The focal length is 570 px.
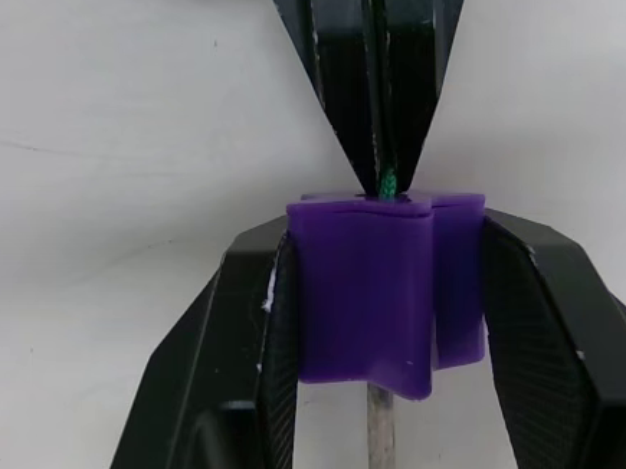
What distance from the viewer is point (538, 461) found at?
2.80 inches

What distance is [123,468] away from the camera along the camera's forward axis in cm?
5.8

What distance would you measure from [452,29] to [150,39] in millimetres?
55

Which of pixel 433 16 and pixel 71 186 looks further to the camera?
pixel 71 186

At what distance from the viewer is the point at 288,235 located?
0.281ft

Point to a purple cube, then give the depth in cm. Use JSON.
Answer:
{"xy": [369, 288], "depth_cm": 8.5}

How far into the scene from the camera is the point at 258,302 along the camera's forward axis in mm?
69

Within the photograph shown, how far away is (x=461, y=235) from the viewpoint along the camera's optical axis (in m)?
0.087

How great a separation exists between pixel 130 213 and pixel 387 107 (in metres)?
0.052

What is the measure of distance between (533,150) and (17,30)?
97 mm

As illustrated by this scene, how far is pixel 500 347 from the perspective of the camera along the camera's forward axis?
8.2 centimetres

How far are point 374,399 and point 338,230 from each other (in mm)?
35

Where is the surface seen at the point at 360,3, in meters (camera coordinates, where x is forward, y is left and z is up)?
(0.075, -0.007, 0.032)

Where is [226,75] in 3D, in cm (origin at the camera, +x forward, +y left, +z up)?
(10.2, 1.6, 2.9)

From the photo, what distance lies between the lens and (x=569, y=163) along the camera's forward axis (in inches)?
4.16

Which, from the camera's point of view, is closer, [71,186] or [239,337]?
[239,337]

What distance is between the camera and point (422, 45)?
0.078m

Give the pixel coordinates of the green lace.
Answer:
(386, 189)

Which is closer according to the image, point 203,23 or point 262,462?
point 262,462
